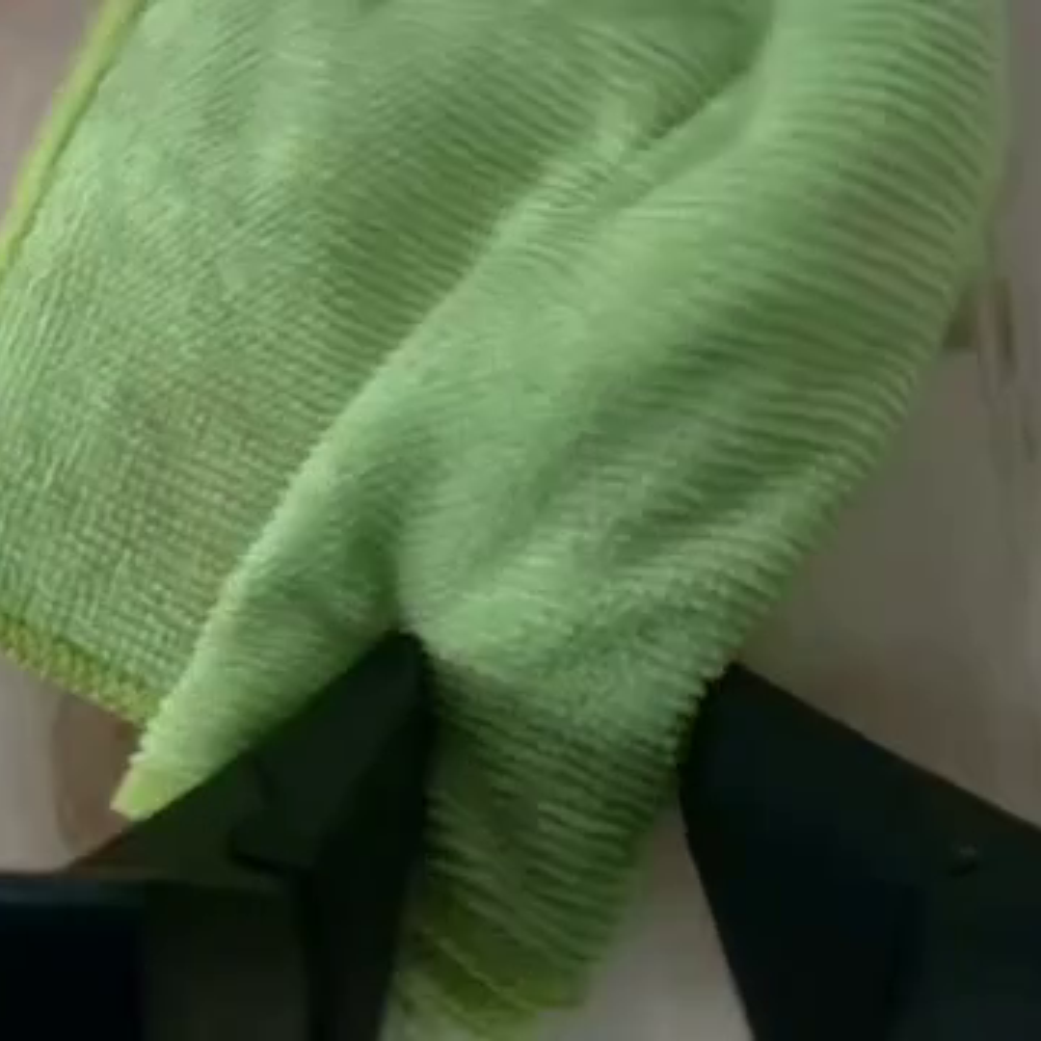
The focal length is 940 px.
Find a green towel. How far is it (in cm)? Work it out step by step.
Location: (432, 345)
Edges: (55, 115), (793, 566)
Span in pixels = √((793 − 55)² + (566 − 115)²) = 865 px
Actual span ≈ 8.9 cm
Distance = focal length × actual span / span in pixels = 940 × 8.9 / 865 = 9.7 cm
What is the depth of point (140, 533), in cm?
9.9
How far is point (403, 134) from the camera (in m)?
0.098
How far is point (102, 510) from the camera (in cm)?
9.9
